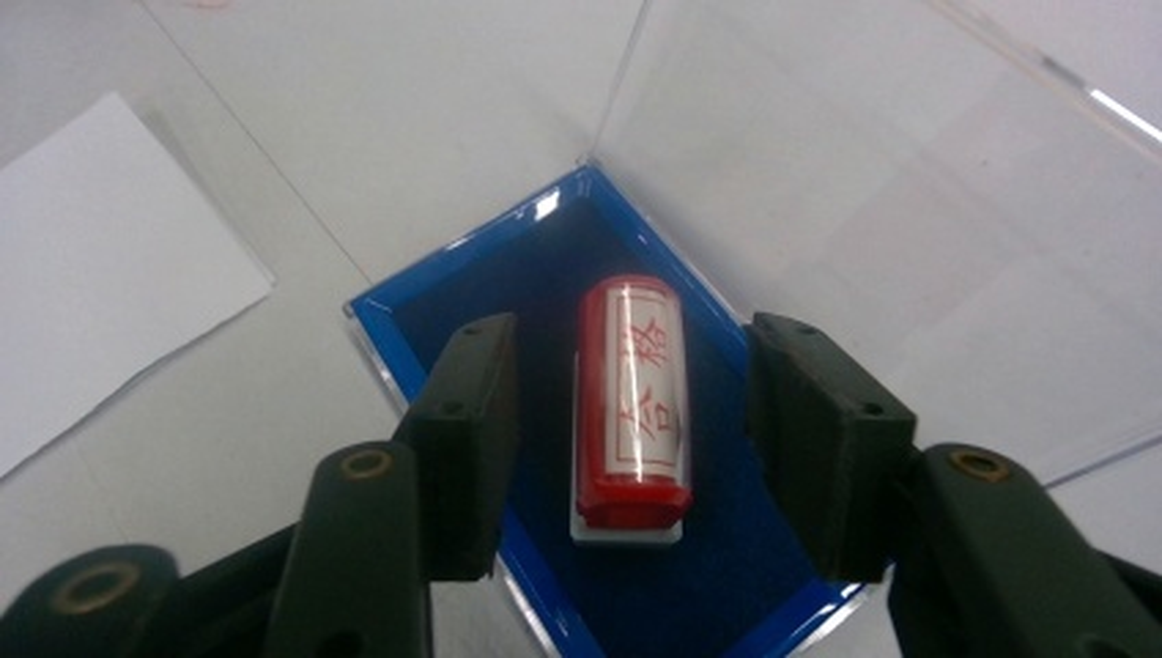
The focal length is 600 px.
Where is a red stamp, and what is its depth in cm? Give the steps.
Location: (631, 401)
Opposite edges: (633, 275), (633, 541)
Span in pixels = 541 - 275 = 266 px
Physical span ~ 5.8 cm
Distance from the camera = focal length * physical span / span in pixels = 600 * 5.8 / 266 = 13.1 cm
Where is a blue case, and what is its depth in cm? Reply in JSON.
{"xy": [453, 281], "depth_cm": 16.6}
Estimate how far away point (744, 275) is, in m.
0.183
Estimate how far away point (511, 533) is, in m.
0.139
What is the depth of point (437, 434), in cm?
7.5
